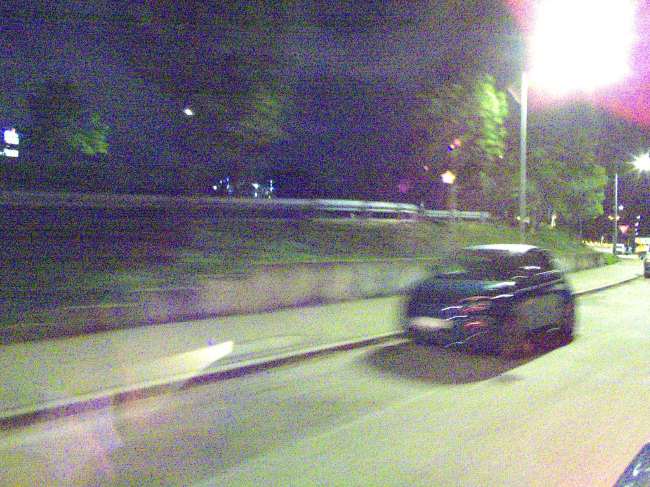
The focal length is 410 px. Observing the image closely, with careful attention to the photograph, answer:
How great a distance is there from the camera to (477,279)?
5772 millimetres

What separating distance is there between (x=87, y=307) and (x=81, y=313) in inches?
4.6

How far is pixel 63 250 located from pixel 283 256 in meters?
4.13

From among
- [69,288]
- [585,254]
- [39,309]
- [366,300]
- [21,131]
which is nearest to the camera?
[39,309]

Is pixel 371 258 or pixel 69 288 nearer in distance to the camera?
pixel 69 288

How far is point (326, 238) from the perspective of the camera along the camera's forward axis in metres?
10.7

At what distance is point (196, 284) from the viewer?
718cm

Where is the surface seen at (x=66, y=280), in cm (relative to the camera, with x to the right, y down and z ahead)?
(-423, 58, 679)

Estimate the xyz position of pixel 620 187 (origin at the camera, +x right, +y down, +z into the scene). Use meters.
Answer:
(26.55, -4.82, 36.14)

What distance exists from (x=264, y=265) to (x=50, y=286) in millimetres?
3457

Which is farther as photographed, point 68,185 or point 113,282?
point 68,185

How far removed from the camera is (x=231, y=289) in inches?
297

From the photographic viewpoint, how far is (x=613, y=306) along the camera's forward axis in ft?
32.4

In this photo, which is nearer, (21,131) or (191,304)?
(191,304)

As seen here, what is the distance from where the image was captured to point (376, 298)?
32.0 ft

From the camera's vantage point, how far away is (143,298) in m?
6.55

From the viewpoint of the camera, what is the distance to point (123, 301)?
6.50 metres

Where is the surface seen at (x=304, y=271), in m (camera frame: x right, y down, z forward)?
(-0.43, 0.56, 8.60)

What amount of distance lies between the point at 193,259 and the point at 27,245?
2948 mm

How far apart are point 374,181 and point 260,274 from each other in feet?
205

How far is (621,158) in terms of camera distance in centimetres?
3626

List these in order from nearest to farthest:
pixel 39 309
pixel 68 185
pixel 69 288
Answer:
pixel 39 309
pixel 69 288
pixel 68 185

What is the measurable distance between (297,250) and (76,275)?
14.5 feet
